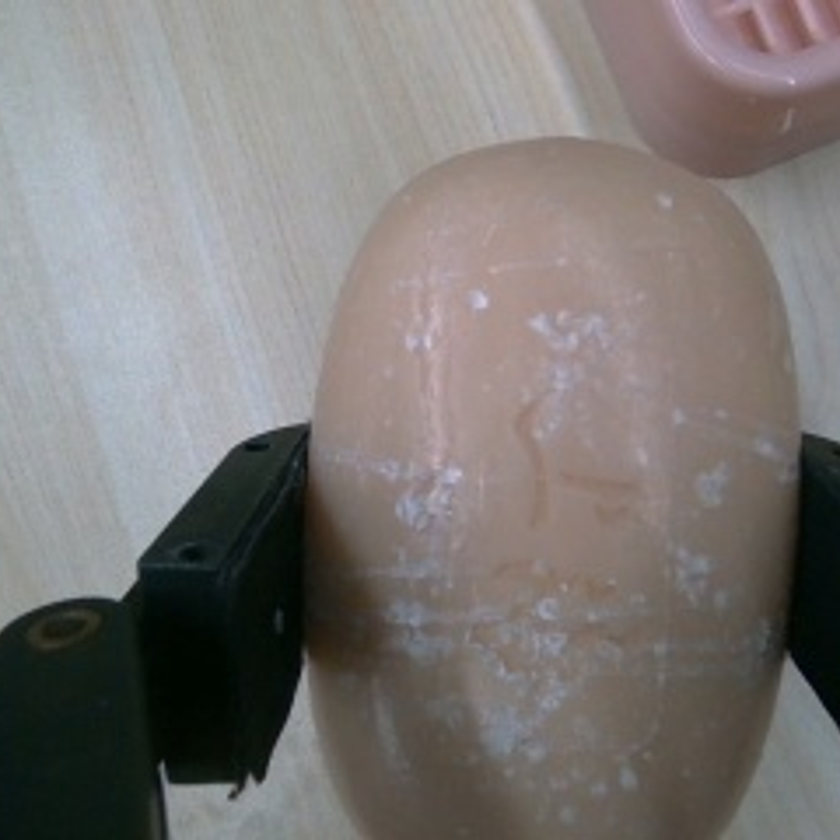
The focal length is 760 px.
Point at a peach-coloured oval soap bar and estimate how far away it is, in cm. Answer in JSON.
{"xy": [554, 428], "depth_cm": 7.2}
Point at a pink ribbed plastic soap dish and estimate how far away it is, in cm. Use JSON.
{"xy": [750, 78], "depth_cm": 13.2}
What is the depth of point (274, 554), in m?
0.075
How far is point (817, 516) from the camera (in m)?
0.082
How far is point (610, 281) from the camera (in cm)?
7.4
